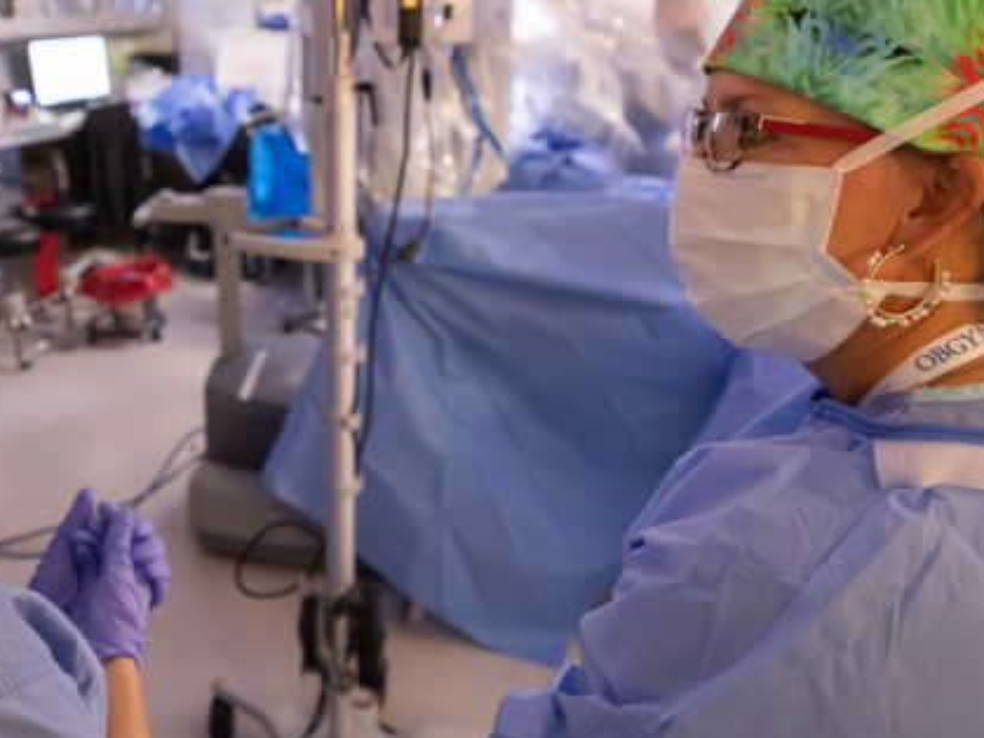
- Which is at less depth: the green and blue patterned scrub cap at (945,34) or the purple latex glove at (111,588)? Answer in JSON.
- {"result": "green and blue patterned scrub cap"}
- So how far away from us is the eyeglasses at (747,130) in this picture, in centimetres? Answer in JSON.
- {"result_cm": 77.7}
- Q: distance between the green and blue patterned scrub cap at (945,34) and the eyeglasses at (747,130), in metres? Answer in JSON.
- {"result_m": 0.127}
